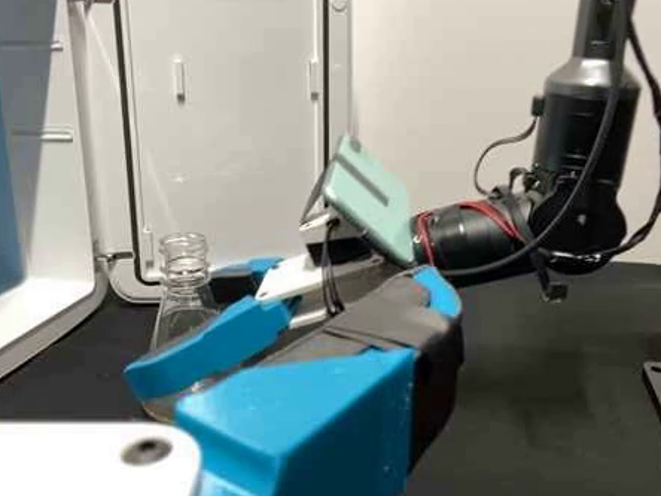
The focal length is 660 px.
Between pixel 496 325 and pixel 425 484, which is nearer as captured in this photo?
pixel 425 484

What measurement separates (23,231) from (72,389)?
0.216 metres

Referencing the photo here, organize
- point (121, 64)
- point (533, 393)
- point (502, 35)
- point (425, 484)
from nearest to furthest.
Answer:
point (425, 484)
point (533, 393)
point (121, 64)
point (502, 35)

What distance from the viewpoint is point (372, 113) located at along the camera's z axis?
81.5 centimetres

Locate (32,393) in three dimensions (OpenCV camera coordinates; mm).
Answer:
(-231, 113, 527)

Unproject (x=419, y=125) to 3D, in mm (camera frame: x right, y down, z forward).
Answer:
(109, -150, 812)

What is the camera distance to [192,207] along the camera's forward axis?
68.7cm

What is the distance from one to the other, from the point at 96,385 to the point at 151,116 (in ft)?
0.867

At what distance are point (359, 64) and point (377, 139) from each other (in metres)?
0.093

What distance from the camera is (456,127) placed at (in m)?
0.806

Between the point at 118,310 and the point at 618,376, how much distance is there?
0.473 m

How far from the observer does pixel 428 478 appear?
42.7 cm

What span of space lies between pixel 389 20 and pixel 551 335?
1.337ft

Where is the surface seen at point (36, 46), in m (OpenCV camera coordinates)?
(-0.270, -0.185, 0.612)

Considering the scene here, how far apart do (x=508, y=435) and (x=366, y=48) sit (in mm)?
497

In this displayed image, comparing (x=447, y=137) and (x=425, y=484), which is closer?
(x=425, y=484)

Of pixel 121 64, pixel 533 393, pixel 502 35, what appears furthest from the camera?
pixel 502 35

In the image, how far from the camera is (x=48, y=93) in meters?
0.624

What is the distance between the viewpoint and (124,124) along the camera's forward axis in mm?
648

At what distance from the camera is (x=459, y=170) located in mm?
821

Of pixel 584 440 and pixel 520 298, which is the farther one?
pixel 520 298

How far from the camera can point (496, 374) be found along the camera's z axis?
0.555m

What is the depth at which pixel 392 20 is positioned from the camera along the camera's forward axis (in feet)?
2.558
